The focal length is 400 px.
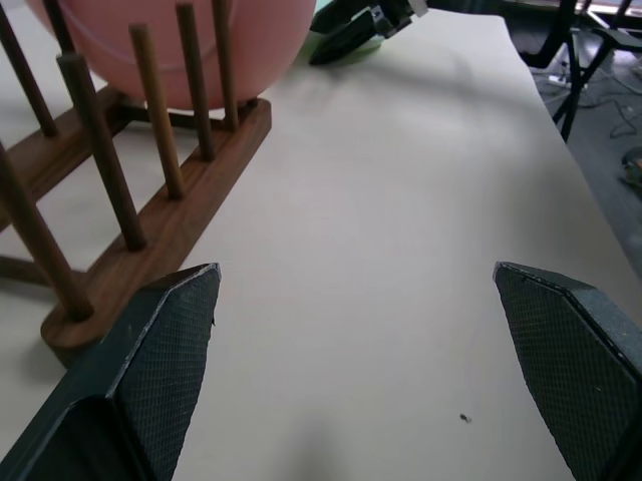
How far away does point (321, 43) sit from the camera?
0.397 metres

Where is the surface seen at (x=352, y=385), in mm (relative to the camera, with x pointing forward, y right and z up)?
(153, 12, -56)

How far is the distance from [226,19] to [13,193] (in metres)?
0.153

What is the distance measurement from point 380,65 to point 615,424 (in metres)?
0.414

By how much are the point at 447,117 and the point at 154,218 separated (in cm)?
25.6

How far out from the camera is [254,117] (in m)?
0.274

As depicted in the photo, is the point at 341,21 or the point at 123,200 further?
the point at 341,21

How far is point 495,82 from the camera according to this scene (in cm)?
40.0

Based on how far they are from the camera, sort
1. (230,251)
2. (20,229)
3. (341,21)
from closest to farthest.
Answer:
1. (20,229)
2. (230,251)
3. (341,21)

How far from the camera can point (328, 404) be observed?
147mm

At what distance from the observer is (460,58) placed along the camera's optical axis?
44.6 centimetres

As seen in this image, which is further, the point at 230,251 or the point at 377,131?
the point at 377,131

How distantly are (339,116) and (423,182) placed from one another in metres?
0.105

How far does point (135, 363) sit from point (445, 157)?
26.7 centimetres

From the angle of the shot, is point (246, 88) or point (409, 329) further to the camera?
point (246, 88)

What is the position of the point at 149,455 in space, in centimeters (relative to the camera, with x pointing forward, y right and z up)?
(6.2, -2.7, -3.4)

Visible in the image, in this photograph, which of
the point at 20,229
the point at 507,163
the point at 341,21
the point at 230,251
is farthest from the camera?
the point at 341,21

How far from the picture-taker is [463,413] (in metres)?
0.146

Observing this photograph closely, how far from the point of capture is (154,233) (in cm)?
18.2

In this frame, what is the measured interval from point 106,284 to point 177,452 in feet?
0.355

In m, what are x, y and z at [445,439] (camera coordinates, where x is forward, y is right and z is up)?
(0.139, 0.045, -0.070)

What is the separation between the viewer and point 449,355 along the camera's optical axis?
164mm

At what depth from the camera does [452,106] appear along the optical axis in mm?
351
